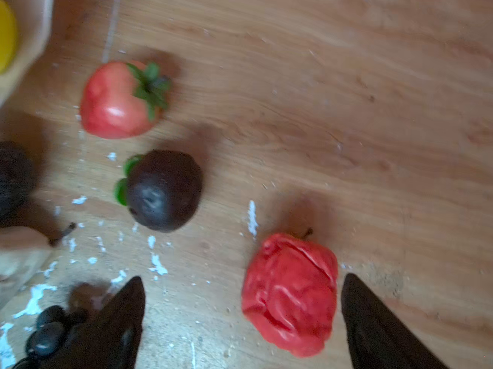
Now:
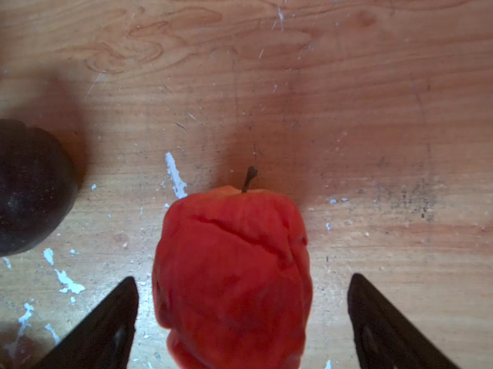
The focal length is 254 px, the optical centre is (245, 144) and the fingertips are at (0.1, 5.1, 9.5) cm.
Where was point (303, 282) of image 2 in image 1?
[335, 300]
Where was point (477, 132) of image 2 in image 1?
[432, 252]
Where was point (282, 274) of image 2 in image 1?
[329, 291]
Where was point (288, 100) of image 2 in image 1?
[331, 195]
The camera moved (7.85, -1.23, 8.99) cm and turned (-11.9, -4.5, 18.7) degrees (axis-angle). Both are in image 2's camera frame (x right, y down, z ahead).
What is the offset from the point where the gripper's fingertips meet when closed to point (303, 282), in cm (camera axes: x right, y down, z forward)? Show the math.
In image 1: (335, 300)
Lens distortion: small
With the camera's turn undone = (335, 300) rotated by (11.9, 4.5, -18.7) degrees = (384, 203)
Disparity in x = 384 - 303 = 81 px
Pixels from centre = 384 - 245 = 139 px
Depth = (focal length · move right - pixels from centre · move ahead) / disparity = (254 · 7.85 - 139 · 8.99) / 81 = (1993.9 - 1249.61) / 81 = 744.29 / 81 = 9.2 cm
Right of the camera ≈ 2.1 cm
Down from the camera ≈ 4.6 cm
Offset = (right, down, depth) - fingertips = (2.1, 4.6, 9.2) - (0.1, 5.1, 9.5) = (2.0, -0.5, -0.3) cm
Between the fingers? maybe
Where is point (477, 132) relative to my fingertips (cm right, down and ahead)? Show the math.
In image 1: (432, 252)
Lens distortion: small
With the camera's turn undone = (432, 252) rotated by (11.9, 4.5, -18.7) degrees = (473, 131)
Disparity in x = 473 - 477 = -4 px, too small to triangulate
Depth by eye ≈ 14.3 cm
Right of the camera ≈ 13.2 cm
Down from the camera ≈ -0.6 cm
Offset = (right, down, depth) - fingertips = (13.2, -0.6, 14.3) - (0.1, 5.1, 9.5) = (13.1, -5.7, 4.8) cm
Between the fingers? no
